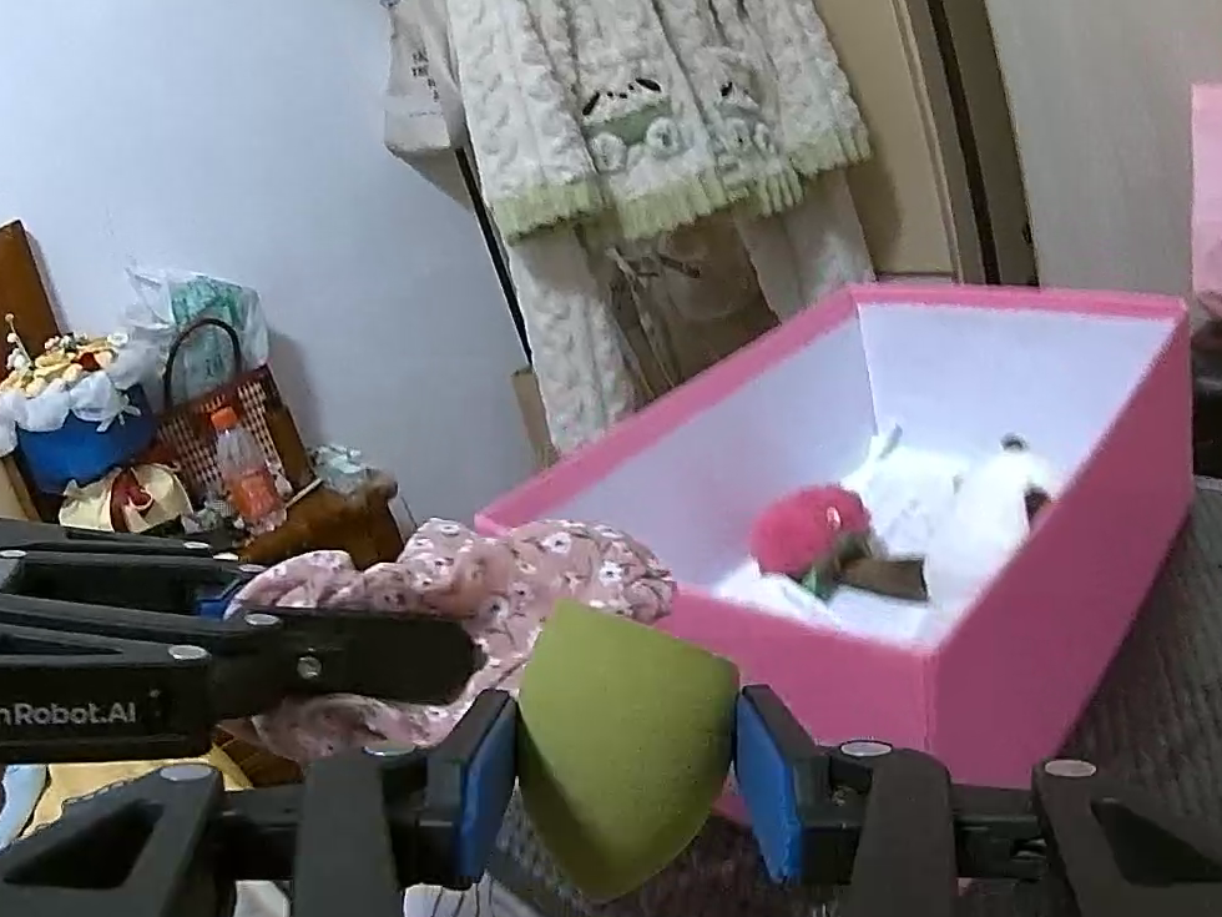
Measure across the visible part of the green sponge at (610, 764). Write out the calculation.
Real size ~ 3.9 cm
Edges: (570, 876), (658, 632)
Size in pixels = sqrt((658 - 570)**2 + (876 - 632)**2) = 259 px
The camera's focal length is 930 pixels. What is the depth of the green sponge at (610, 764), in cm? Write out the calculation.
Distance from the camera = focal length * real size / size in pixels = 930 * 3.9 / 259 = 14.0 cm
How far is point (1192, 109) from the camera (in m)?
0.82
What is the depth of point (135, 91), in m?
1.24
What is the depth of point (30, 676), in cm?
13.2
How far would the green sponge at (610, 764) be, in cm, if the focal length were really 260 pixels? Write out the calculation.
Distance from the camera = focal length * real size / size in pixels = 260 * 3.9 / 259 = 3.9 cm
